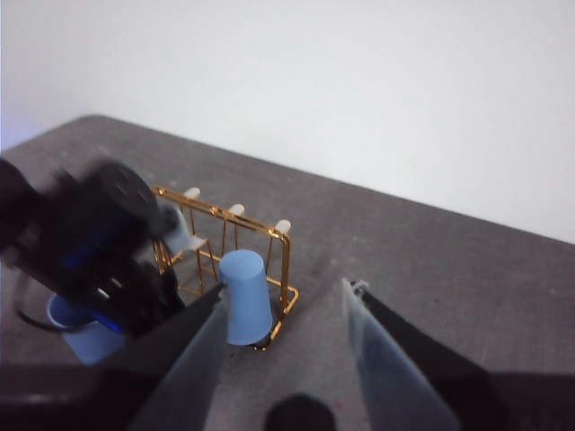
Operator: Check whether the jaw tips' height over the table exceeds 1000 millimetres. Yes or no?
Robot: no
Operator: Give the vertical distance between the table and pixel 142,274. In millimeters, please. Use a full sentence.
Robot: Pixel 142,274 is 230 millimetres above the table.
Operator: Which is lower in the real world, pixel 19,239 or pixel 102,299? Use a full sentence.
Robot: Of pixel 19,239 and pixel 102,299, pixel 102,299 is lower.
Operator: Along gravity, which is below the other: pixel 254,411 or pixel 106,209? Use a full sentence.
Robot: The one that's lower is pixel 254,411.
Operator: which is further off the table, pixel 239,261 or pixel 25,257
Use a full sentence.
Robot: The one that's higher is pixel 25,257.
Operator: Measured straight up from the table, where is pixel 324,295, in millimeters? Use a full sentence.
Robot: Pixel 324,295 is 0 millimetres above the table.
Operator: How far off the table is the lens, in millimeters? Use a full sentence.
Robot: The lens's height over the table is 508 millimetres.
